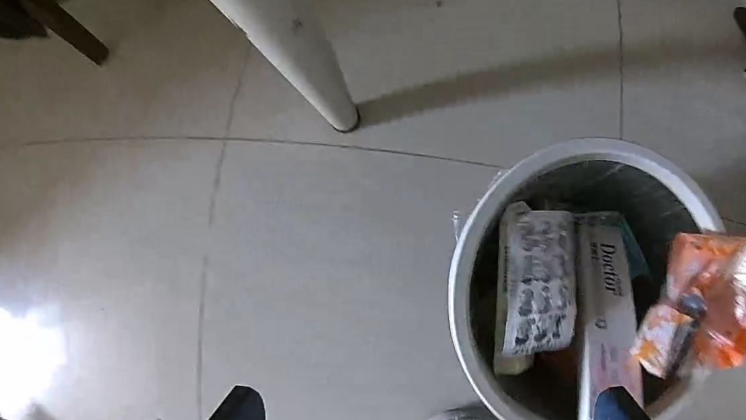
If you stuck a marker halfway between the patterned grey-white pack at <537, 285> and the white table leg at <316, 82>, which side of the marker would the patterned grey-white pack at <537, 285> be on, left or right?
Right

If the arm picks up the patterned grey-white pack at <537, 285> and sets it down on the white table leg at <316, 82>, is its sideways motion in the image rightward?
No

